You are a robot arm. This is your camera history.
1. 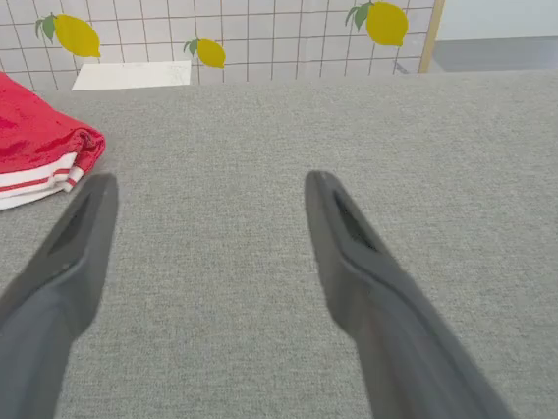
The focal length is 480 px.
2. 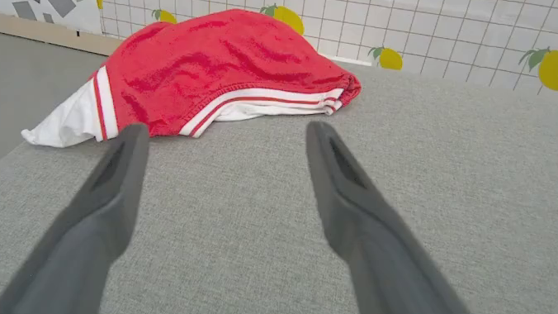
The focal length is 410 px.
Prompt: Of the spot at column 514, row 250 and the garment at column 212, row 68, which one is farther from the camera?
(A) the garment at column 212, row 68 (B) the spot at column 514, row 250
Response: (A) the garment at column 212, row 68

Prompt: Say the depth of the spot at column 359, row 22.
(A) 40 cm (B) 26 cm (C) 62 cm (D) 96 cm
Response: (D) 96 cm

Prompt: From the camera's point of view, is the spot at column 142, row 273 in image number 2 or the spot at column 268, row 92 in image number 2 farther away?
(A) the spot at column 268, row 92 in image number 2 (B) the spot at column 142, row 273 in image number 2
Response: (A) the spot at column 268, row 92 in image number 2

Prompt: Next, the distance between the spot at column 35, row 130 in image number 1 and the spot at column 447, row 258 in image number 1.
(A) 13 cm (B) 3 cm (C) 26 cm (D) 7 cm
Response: (C) 26 cm

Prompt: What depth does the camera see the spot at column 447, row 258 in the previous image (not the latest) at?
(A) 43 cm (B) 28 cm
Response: (B) 28 cm

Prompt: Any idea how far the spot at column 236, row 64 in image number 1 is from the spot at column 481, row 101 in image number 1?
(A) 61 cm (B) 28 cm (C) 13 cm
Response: (A) 61 cm

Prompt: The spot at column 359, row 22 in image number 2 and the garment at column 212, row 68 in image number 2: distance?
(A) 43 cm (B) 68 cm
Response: (B) 68 cm

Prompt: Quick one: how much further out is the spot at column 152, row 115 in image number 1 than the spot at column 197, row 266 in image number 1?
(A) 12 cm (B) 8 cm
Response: (A) 12 cm

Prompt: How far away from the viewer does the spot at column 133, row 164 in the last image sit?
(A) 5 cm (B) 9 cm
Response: (B) 9 cm

